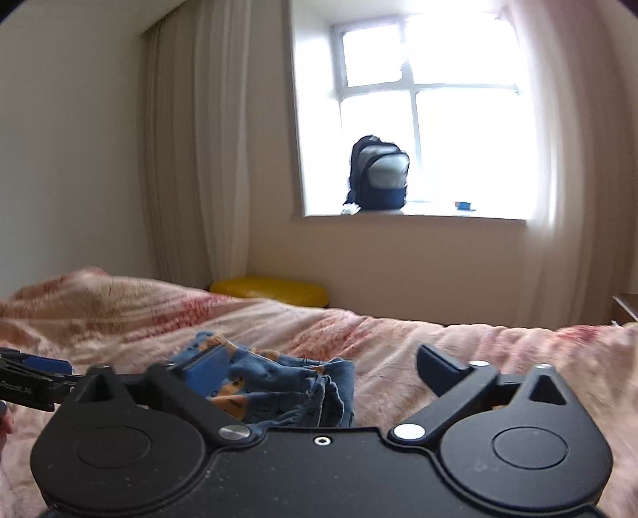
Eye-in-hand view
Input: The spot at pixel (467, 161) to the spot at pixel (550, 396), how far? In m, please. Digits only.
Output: 2.18
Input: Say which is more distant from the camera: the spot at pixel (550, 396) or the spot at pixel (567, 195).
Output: spot at pixel (567, 195)
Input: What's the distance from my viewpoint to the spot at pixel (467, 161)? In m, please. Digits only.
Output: 1.85
